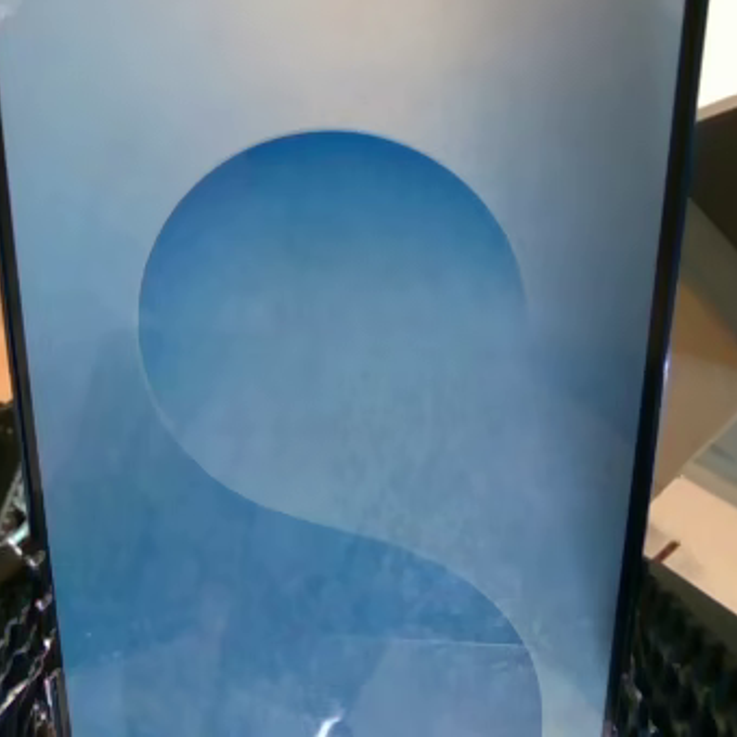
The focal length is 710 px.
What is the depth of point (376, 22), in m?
0.075
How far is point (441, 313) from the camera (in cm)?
8.2
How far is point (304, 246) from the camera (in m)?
0.080
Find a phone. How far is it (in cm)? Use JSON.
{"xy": [337, 152], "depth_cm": 7.8}
